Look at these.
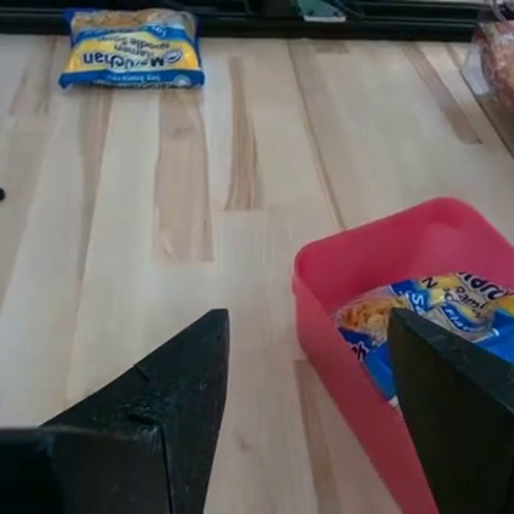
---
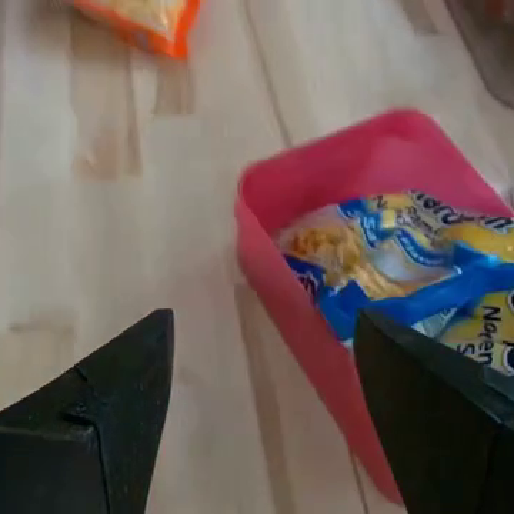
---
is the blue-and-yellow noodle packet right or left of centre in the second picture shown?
Right
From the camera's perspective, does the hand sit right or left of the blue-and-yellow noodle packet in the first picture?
Right
